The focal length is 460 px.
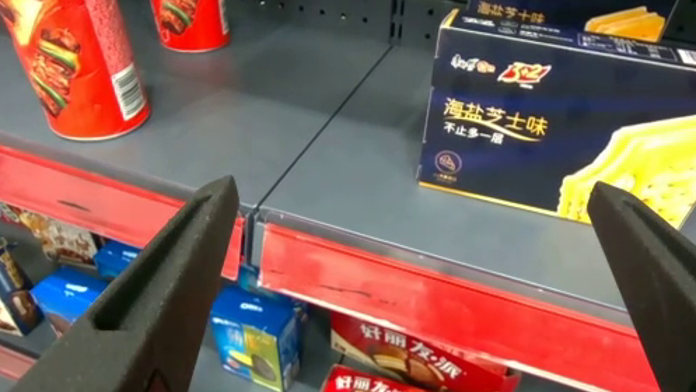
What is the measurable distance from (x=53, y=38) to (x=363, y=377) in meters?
0.441

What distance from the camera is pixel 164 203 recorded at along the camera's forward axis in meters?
0.301

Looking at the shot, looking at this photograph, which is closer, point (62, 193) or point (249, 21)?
point (62, 193)

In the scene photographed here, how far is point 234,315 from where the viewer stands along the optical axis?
57.8 cm

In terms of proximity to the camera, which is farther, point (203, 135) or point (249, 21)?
point (249, 21)

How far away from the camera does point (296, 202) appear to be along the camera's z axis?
29.4 cm

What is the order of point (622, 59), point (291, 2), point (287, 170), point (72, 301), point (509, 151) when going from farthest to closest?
point (72, 301), point (291, 2), point (287, 170), point (509, 151), point (622, 59)

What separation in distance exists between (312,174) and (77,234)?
557mm

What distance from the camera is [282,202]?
294 mm

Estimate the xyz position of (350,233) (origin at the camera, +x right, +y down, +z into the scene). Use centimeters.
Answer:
(0.2, 2.2, 27.3)

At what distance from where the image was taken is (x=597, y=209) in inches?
4.55

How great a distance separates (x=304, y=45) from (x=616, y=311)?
0.377m

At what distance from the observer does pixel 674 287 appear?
0.082 m

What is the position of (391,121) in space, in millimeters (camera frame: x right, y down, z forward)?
(36, -61, 373)

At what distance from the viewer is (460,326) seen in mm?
253

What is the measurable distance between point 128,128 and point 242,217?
0.126 metres

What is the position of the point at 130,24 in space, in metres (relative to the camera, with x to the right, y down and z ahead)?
(-0.224, -0.178, 0.497)

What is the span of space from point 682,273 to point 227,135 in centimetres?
31.5

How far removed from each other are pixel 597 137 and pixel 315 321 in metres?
0.534

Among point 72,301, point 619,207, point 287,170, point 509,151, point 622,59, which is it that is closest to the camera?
point 619,207

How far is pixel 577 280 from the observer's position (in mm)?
246

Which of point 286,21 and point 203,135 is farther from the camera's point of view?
point 286,21

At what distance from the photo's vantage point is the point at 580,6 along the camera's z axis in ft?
1.248
